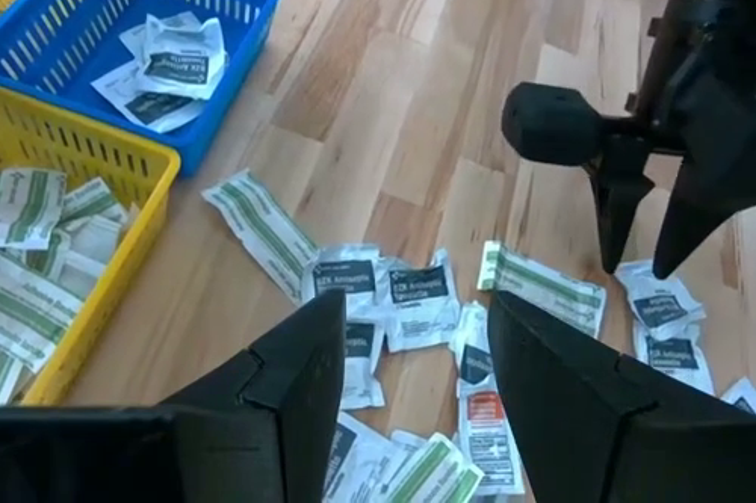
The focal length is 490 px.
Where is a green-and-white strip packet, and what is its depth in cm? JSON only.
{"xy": [572, 298], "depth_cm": 31.1}
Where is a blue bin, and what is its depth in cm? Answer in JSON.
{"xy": [50, 47], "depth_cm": 26.9}
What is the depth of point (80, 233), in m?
0.24
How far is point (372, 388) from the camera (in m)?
0.26
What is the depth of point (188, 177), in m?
0.29
